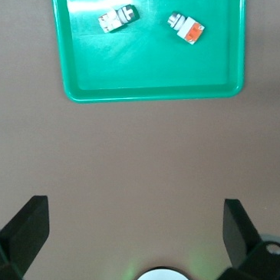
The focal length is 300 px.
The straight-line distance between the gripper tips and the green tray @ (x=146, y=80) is 427 millimetres.
